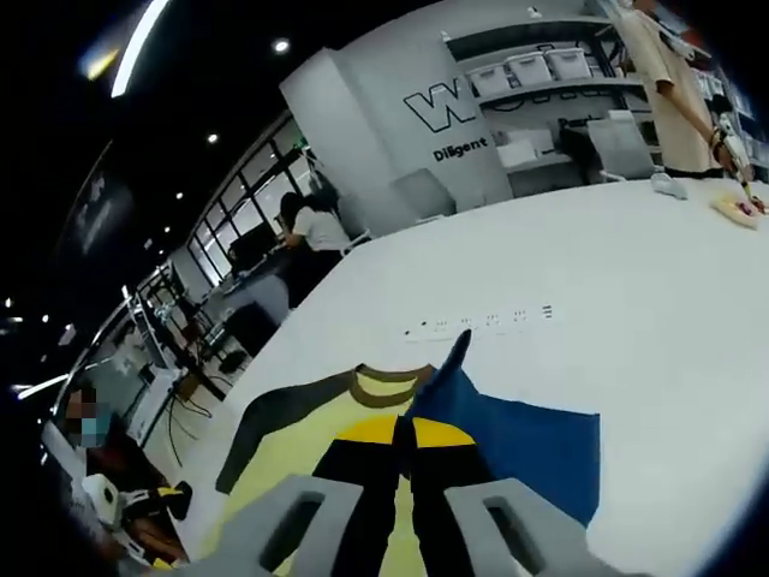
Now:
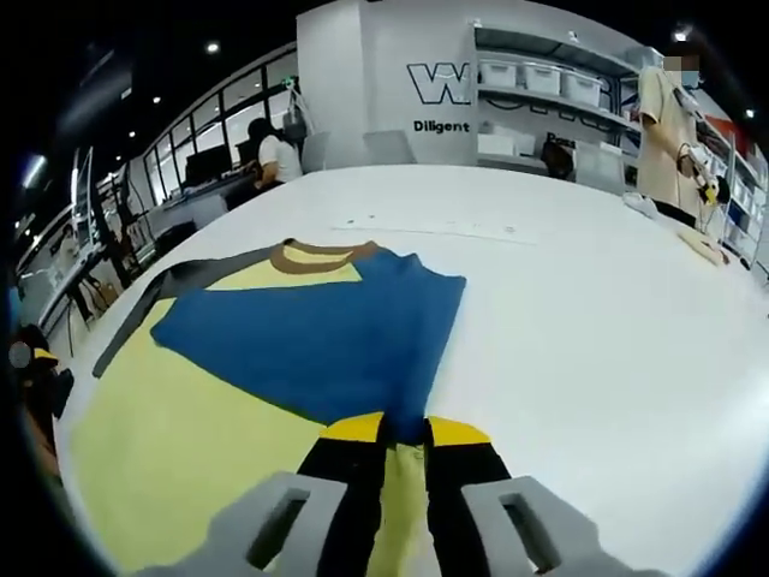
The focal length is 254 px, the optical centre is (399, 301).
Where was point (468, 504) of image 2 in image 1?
on the gripper
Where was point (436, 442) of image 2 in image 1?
on the gripper
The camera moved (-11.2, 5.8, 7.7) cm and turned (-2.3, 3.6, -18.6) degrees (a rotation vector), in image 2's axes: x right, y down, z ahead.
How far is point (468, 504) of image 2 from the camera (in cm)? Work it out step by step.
Match in image 1: it moves with the camera, so can't triangulate
Depth ≈ 4.6 cm
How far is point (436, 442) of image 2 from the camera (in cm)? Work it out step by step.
Match in image 1: it moves with the camera, so can't triangulate
Depth ≈ 7.9 cm
